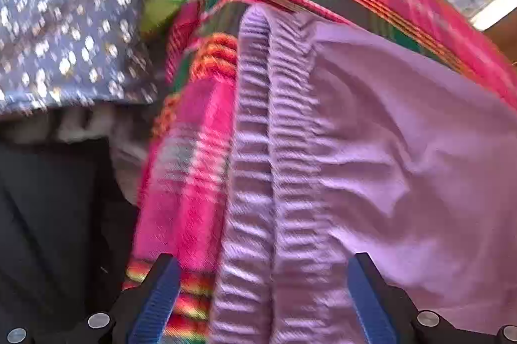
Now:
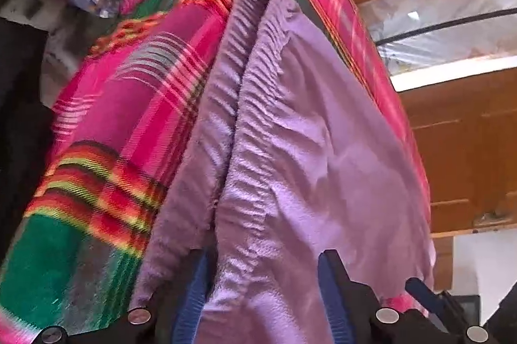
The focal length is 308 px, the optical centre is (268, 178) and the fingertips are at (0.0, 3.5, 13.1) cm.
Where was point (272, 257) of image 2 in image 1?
[345, 305]
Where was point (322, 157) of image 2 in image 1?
[393, 174]
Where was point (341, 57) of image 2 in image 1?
[399, 34]
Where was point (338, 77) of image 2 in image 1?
[399, 61]
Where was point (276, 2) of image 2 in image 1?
[277, 34]
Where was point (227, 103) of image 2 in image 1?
[258, 171]
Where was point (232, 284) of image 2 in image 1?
[299, 341]
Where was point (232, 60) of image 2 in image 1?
[251, 122]
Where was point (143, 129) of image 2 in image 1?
[181, 233]
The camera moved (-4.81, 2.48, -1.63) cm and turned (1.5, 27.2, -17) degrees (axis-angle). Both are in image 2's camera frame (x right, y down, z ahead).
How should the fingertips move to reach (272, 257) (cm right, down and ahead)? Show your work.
In image 1: (345, 305)
Lens distortion: noticeable, but triangulation still works here
Without the rotation = (345, 305) rotated by (-1.5, -27.2, 17) degrees = (154, 313)
Disparity in x = 154 - 272 = -118 px
Pixels from centre = 154 - 268 = -114 px
Depth = (focal length * move right - pixels from centre * move ahead) / disparity = (308 * (-4.81) - (-114) * (-1.63)) / (-118) = (-1481.48 - 185.82) / (-118) = -1667.3 / (-118) = 14.1 cm
Right of the camera = (x - centre x) * depth / focal length = (272 - 268) * 14.1 / 308 = 0.2 cm
Down from the camera = (y - centre y) * depth / focal length = (257 - 178) * 14.1 / 308 = 3.6 cm
Offset = (right, down, depth) - fingertips = (0.2, 3.6, 14.1) - (0.0, 3.5, 13.1) = (0.2, 0.1, 1.0) cm
If I closed now, would that point be between the fingertips? maybe
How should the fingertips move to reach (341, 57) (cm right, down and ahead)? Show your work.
In image 1: (399, 34)
Lens distortion: too large to triangulate
Depth by eye ~ 31.4 cm
Right of the camera ~ 8.1 cm
Down from the camera ~ -13.4 cm
Offset = (right, down, depth) - fingertips = (8.1, -13.4, 31.4) - (0.0, 3.5, 13.1) = (8.1, -16.9, 18.3) cm
If I closed now, would that point be between the fingertips? no
